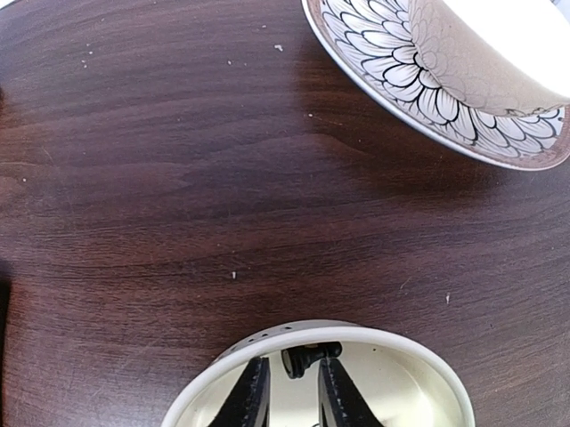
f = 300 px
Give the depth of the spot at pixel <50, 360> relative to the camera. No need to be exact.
That's 114mm.

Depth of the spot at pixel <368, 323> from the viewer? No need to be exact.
It's about 131mm away.

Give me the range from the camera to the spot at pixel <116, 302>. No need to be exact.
Roughly 126mm.

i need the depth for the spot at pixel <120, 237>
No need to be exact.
I'd estimate 135mm.

